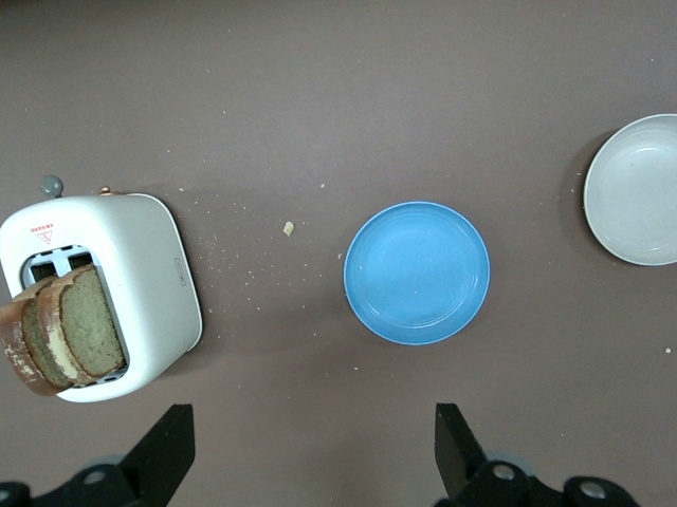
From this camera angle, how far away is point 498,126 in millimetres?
548

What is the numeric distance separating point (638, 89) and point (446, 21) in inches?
10.61

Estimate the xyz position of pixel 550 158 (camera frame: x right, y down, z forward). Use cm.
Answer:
(28.3, -13.5, 55.3)

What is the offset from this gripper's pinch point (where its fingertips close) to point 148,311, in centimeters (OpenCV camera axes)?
(-20.1, -0.4, 28.2)

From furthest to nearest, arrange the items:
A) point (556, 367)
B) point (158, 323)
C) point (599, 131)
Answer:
point (556, 367), point (599, 131), point (158, 323)

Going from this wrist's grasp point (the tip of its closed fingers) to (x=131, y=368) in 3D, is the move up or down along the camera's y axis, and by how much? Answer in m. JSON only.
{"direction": "down", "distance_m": 0.056}

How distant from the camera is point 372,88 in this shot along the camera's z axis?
0.543 metres

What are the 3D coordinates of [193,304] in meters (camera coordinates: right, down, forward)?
(-0.202, 0.064, 0.557)

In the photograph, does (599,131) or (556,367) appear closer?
(599,131)

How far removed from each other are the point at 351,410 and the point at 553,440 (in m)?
0.308

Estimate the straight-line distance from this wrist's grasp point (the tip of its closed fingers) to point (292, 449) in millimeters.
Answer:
515

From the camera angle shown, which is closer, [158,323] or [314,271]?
[158,323]

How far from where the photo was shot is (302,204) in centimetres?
56.7

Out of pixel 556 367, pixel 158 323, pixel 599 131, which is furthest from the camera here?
pixel 556 367

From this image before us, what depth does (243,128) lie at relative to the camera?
553mm

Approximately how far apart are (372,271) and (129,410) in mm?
424

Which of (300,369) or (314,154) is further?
(300,369)

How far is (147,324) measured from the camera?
0.442 m

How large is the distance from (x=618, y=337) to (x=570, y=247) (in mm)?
153

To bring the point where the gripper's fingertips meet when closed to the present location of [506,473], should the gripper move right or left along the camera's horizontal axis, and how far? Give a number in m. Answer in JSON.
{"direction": "right", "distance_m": 0.051}

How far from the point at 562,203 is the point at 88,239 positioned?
0.584 m

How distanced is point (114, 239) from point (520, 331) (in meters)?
0.536

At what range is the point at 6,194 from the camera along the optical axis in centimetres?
57.0

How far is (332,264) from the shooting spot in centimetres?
57.9

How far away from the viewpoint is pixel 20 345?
1.198 ft

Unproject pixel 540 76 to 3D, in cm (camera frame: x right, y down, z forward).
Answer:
(26.2, -24.0, 53.7)

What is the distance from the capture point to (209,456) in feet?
2.051
